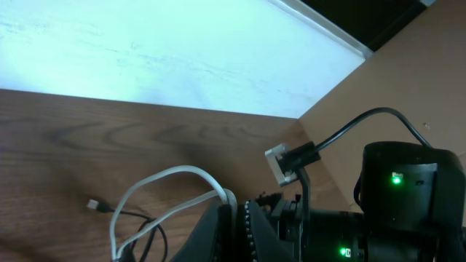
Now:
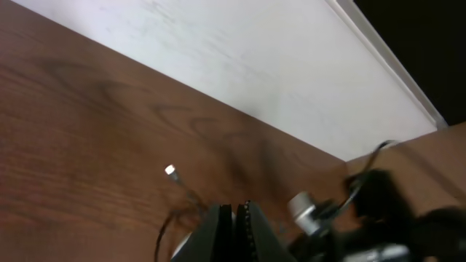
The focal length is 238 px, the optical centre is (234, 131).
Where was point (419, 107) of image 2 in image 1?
[340, 43]
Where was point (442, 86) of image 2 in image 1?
[355, 17]
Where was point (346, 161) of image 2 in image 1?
[298, 118]
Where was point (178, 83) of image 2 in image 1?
[75, 97]
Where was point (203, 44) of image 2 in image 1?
[77, 44]
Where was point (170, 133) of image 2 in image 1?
[79, 157]
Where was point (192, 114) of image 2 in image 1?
[104, 126]
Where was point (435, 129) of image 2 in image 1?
[363, 59]
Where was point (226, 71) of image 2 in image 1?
[123, 67]
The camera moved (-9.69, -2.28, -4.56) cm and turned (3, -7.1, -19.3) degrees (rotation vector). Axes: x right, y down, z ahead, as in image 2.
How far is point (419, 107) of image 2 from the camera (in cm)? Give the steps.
In image 1: (340, 43)
Lens distortion: small
With the camera's turn undone = (340, 43) rotated by (-3, 7.1, 19.3) degrees = (398, 98)
Parallax in x = 398 - 419 = -21 px
Pixels from centre = 398 - 234 = 164 px
Depth = (focal length * move right - pixels from centre * move ahead) / parallax = (238 * (-9.69) - 164 * (-4.56)) / (-21) = (-2306.22 - (-747.84)) / (-21) = -1558.38 / (-21) = 74.2 cm
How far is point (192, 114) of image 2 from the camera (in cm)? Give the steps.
In image 1: (104, 126)
Lens distortion: small
With the camera's turn undone = (104, 126) rotated by (-3, 7.1, 19.3) degrees = (146, 103)
Parallax in x = 146 - 192 = -46 px
Pixels from centre = 146 - 234 = -88 px
Depth = (focal length * move right - pixels from centre * move ahead) / parallax = (238 * (-9.69) - (-88) * (-4.56)) / (-46) = (-2306.22 - 401.28) / (-46) = -2707.5 / (-46) = 58.9 cm
